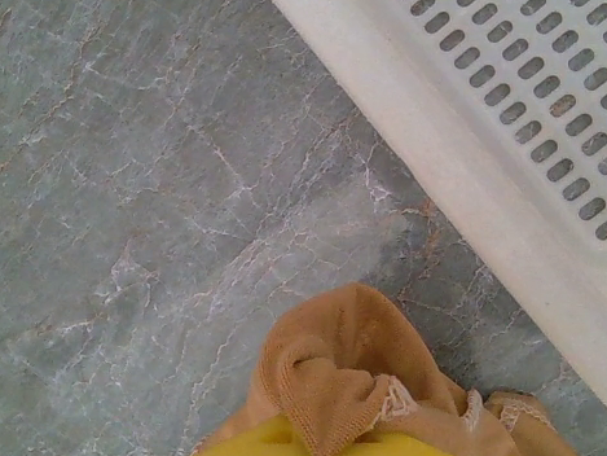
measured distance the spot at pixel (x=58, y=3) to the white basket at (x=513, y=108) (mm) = 214
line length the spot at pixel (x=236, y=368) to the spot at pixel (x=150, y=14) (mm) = 165
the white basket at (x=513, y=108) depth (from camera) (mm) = 196
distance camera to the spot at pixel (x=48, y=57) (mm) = 248
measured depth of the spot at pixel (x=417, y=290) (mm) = 205
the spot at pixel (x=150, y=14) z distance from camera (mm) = 237
